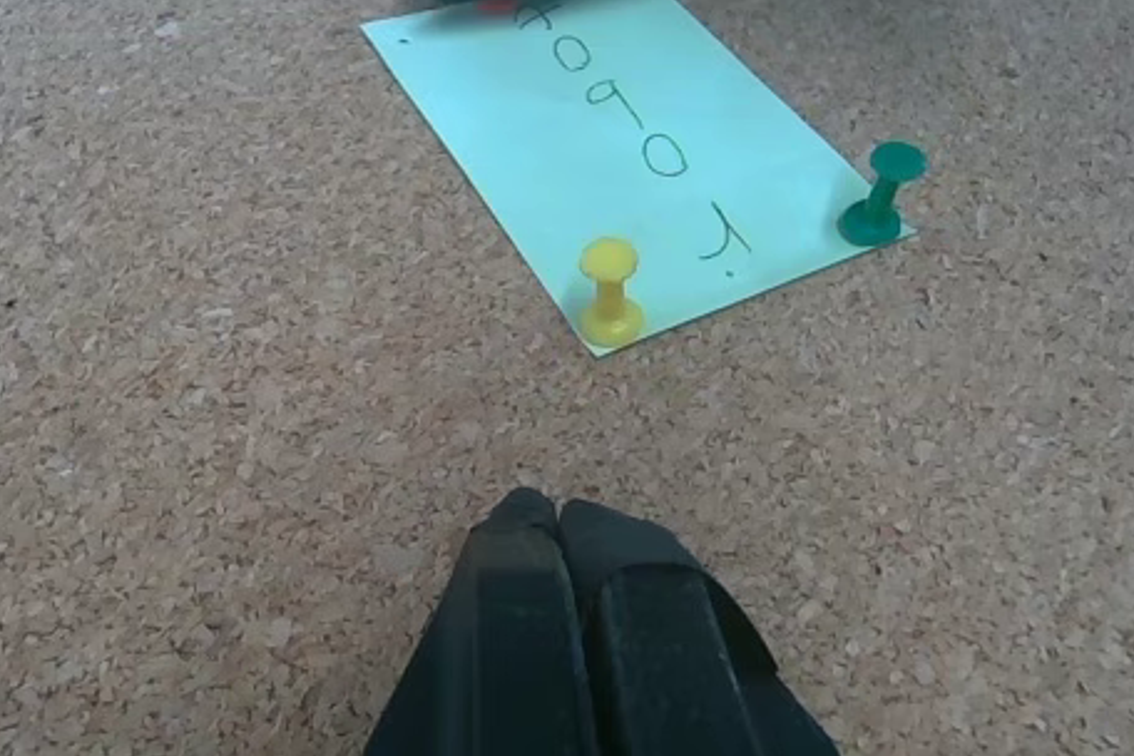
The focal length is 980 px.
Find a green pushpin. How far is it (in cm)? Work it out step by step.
Position in the image: (874, 222)
Edge pixels: (860, 245), (910, 145)
Apparent size = √((910 - 860)² + (245 - 145)²) = 112 px
Real size ≈ 1.5 cm
Distance = focal length × real size / apparent size = 980 × 1.5 / 112 = 13.1 cm
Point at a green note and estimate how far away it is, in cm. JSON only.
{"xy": [598, 113], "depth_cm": 15.0}
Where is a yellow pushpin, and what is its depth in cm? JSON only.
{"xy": [613, 322], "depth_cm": 12.3}
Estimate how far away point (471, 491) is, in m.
0.113
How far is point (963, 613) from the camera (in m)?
0.105
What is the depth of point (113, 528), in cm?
10.9
